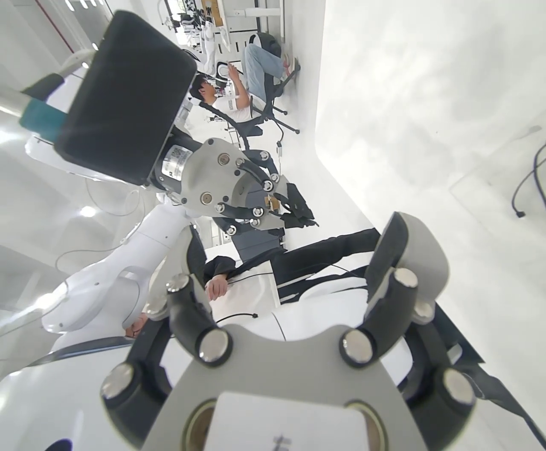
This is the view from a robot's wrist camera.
Check if the surface at x=405, y=62 is closer to camera than the surface at x=330, y=67. True or false?
Answer:
True
Of the surface at x=359, y=302 and the surface at x=340, y=349, which has the smaller depth?
Answer:
The surface at x=340, y=349
So how far is the surface at x=340, y=349 from the surface at x=330, y=67, in millimetres?
Answer:
450 mm
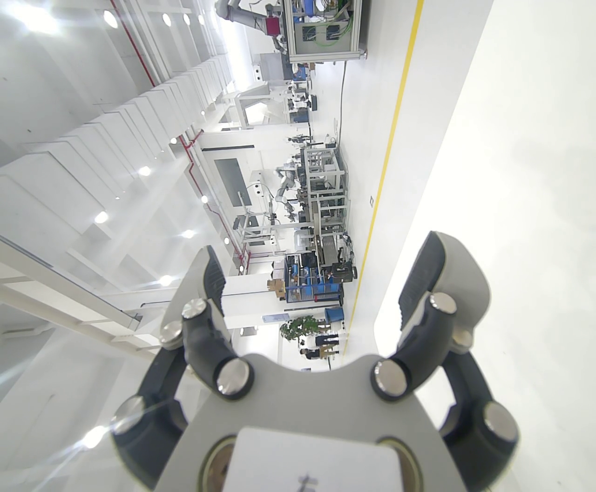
Check if the surface at x=416, y=46 is closer to camera than the surface at x=349, y=110. True or false?
Answer:
True
Of the surface at x=157, y=66 and the surface at x=532, y=249, which has the smaller depth?
Answer:
The surface at x=532, y=249
So how far is the surface at x=111, y=461 from the surface at x=416, y=46, in millimetres?
Answer:
7430 mm
